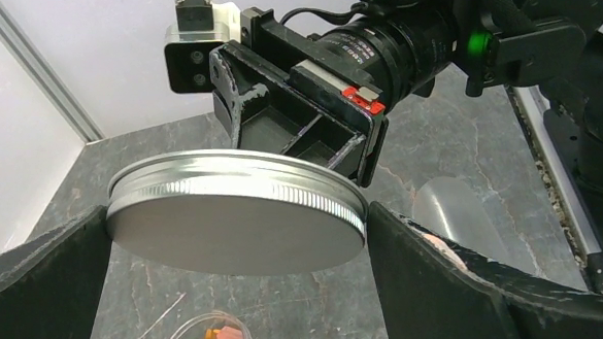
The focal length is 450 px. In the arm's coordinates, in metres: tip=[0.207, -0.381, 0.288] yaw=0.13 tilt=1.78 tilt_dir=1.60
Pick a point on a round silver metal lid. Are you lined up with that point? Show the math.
Round silver metal lid: at (237, 221)
Going straight down, the gripper lands: below the picture
Error right in the picture ≈ 0.006 m
Error up in the picture ≈ -0.017 m (measured in the arm's xy plane; from this camera angle, the point appears above the landing spot)
Picture right, in the arm's axes = (cos(yaw), sin(yaw)) = (cos(0.13), sin(0.13)) = (0.992, 0.130)
Picture up, in the arm's axes = (-sin(yaw), cos(yaw)) = (-0.130, 0.992)
Move = error right × picture right + error up × picture up = 0.006 × (0.992, 0.130) + (-0.017) × (-0.130, 0.992) = (0.008, -0.016) m
Goal = tip + move = (0.207, -0.381) + (0.008, -0.016) = (0.215, -0.397) m
Length of the move = √(0.008² + (-0.016)²) = 0.018 m
Lined up (within 0.02 m)? 0.018 < 0.02, so yes
